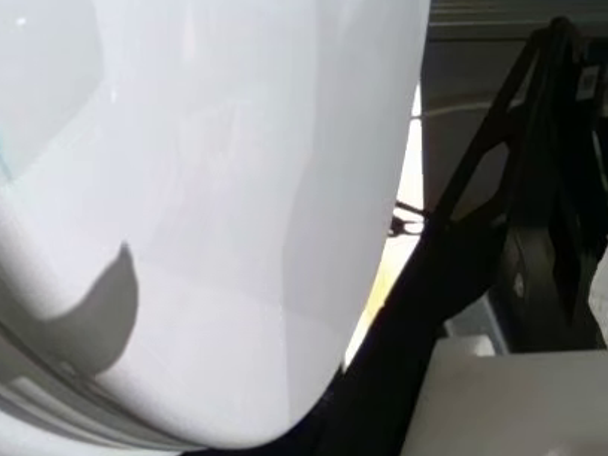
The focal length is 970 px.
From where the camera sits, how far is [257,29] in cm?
21.4

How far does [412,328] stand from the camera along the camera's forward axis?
20.10 inches

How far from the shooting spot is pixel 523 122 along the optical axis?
639mm

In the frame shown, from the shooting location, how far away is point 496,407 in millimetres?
446

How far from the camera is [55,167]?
141 millimetres

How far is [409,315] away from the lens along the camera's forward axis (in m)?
0.52
